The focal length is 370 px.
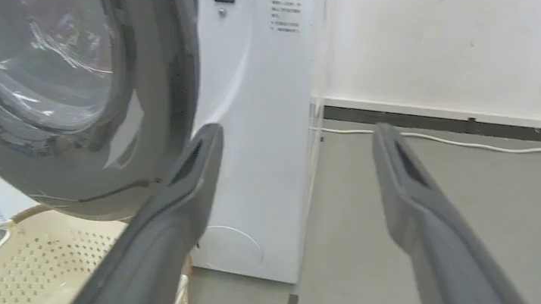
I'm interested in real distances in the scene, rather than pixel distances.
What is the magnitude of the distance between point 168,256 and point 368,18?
34.79 inches

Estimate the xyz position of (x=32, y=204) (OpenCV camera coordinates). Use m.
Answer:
(-0.395, 0.086, 0.637)

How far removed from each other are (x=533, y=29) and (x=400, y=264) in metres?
0.615

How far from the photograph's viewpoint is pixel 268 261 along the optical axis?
594 millimetres

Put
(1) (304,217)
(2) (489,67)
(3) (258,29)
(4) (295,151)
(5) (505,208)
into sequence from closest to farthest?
1. (3) (258,29)
2. (4) (295,151)
3. (1) (304,217)
4. (5) (505,208)
5. (2) (489,67)

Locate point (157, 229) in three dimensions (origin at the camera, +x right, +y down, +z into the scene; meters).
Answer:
(-0.023, 0.016, 0.078)

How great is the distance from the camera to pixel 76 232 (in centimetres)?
61.1

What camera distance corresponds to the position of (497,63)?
0.849m

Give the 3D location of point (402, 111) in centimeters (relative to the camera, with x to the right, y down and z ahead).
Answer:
(35.3, -10.8, 97.3)

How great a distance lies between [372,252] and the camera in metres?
0.702

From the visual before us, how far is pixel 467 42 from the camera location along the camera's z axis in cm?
83.5

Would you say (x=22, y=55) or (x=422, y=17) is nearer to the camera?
(x=22, y=55)

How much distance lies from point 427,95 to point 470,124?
0.467 ft

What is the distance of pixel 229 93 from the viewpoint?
1.419 ft

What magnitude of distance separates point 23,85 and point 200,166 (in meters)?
0.502

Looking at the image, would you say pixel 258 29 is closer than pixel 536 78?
Yes

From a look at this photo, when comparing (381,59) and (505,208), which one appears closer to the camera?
(505,208)

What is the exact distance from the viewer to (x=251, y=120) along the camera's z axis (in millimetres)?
436

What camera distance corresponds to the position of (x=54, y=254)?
62.5cm

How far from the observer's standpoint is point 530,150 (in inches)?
36.12

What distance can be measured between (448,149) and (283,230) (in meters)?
0.602

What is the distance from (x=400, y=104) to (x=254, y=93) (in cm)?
66.6

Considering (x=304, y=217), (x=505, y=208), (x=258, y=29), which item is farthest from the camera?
(x=505, y=208)
